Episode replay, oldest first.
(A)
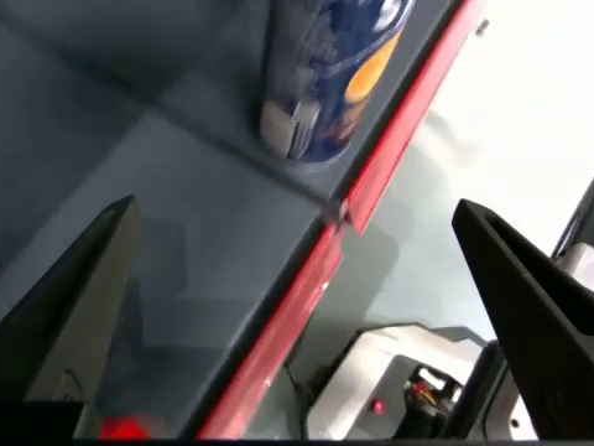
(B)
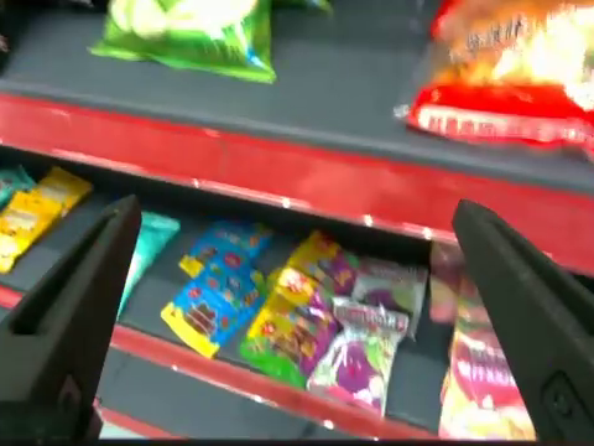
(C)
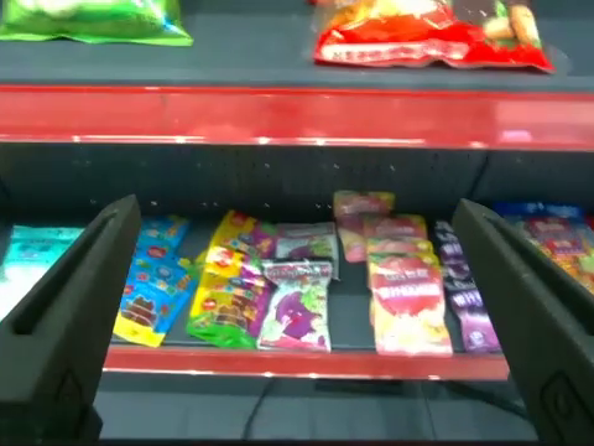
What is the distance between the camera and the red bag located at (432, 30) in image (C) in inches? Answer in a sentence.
Seen from the camera, the red bag located at (432, 30) in image (C) lies at a depth of 12 inches.
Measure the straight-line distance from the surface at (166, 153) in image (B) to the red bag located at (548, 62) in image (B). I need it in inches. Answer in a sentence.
The distance separating the surface at (166, 153) in image (B) and the red bag located at (548, 62) in image (B) is roughly 9 inches.
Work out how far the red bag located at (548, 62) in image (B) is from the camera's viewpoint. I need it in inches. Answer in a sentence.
The camera sees the red bag located at (548, 62) in image (B) at a depth of 9 inches.
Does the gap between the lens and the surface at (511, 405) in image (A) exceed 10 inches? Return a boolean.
True
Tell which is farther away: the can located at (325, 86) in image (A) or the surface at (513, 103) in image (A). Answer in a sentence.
Depth comparison of the can located at (325, 86) in image (A) and the surface at (513, 103) in image (A): the farther is the surface at (513, 103) in image (A).
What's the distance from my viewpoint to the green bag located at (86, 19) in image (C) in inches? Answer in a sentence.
From where the picture was taken, the green bag located at (86, 19) in image (C) is about 13 inches away.
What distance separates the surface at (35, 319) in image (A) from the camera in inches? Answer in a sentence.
The picture puts the surface at (35, 319) in image (A) at a depth of 3 inches.
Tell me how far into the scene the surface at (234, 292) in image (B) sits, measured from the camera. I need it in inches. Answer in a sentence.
The estimated depth of the surface at (234, 292) in image (B) from the camera is 25 inches.
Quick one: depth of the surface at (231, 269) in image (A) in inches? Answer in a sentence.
The surface at (231, 269) in image (A) lies at roughly 10 inches from the camera.
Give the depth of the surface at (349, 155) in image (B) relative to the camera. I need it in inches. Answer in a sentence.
The surface at (349, 155) in image (B) has a depth from the camera of 10 inches.
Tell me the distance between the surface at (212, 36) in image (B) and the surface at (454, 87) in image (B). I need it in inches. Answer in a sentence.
The surface at (454, 87) in image (B) lies at a distance from the surface at (212, 36) in image (B) of about 7 inches.
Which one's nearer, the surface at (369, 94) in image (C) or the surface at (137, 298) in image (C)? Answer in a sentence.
Of the surface at (369, 94) in image (C) and the surface at (137, 298) in image (C), the lower depth value goes to the surface at (369, 94) in image (C).
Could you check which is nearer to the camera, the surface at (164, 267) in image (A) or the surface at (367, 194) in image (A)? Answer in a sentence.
Between the surface at (164, 267) in image (A) and the surface at (367, 194) in image (A), the lens is nearest to the surface at (164, 267) in image (A).
